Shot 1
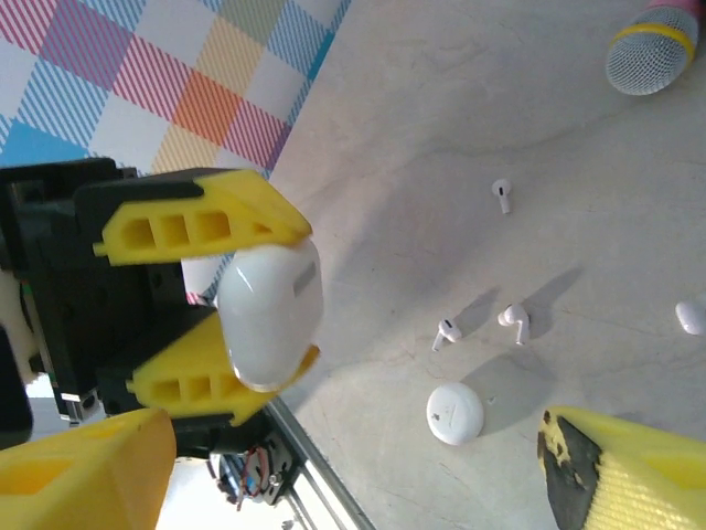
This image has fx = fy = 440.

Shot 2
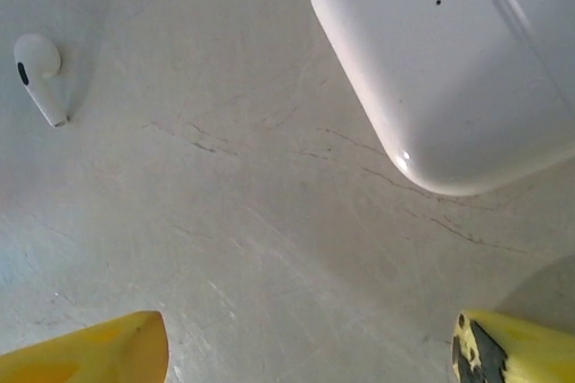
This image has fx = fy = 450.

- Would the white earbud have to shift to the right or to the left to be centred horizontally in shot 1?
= left
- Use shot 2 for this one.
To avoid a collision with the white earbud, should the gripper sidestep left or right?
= right
